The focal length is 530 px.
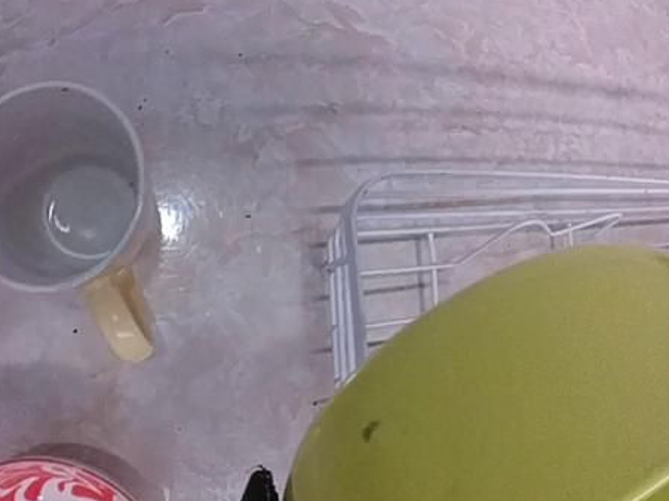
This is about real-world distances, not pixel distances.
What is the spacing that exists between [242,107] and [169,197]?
69 millimetres

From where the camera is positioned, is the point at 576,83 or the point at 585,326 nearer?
the point at 585,326

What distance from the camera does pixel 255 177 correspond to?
0.974ft

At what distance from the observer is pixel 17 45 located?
0.849 feet

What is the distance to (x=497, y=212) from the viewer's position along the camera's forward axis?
34.3cm

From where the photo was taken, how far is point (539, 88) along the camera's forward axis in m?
0.36

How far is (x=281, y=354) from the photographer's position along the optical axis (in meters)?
0.29

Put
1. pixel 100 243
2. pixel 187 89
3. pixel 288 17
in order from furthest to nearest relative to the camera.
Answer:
pixel 288 17, pixel 187 89, pixel 100 243

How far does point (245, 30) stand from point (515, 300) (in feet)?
0.92

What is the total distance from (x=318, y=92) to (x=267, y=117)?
0.119ft

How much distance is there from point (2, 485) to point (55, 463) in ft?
0.16

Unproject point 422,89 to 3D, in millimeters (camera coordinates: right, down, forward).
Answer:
(59, -105, 333)

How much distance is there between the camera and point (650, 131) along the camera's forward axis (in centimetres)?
40.0

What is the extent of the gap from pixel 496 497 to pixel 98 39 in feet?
1.03

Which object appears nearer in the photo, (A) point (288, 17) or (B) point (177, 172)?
(B) point (177, 172)

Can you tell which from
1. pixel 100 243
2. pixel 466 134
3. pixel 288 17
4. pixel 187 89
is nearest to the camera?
pixel 100 243

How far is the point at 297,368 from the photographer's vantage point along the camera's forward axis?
297 mm

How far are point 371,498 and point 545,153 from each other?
1.143ft

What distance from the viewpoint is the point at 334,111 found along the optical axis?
31.4cm

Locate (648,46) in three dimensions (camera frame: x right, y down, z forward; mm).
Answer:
(304, -188, 412)

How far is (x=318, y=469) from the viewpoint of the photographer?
73 millimetres

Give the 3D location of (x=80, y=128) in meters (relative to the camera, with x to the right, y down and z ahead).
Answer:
(-0.110, -0.053, 0.206)

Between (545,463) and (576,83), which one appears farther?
(576,83)
